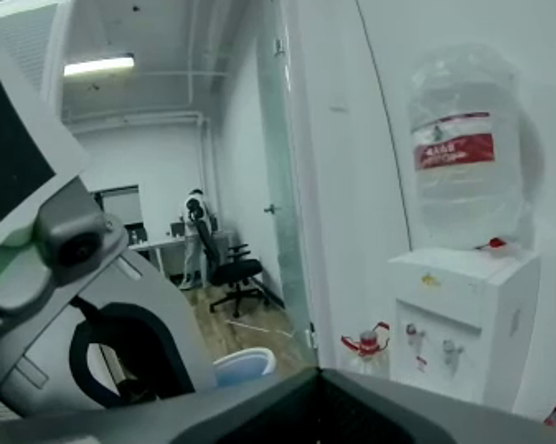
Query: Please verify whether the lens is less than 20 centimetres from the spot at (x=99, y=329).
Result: Yes.
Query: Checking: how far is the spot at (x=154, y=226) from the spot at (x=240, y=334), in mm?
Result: ~2903 millimetres.
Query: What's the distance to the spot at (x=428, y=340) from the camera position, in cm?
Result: ~51.2 centimetres.
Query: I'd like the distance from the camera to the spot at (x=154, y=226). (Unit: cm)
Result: ~417.0 centimetres.
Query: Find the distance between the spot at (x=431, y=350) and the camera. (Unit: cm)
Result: ~50.1 centimetres.
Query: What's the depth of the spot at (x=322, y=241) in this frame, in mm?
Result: ~1056 millimetres.
